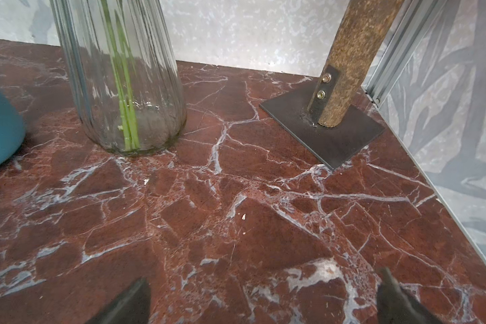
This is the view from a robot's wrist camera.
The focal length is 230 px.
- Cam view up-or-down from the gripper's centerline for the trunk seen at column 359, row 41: Up
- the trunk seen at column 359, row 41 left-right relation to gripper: Right
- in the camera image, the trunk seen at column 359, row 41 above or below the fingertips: Above
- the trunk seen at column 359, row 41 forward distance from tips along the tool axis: 0.217 m
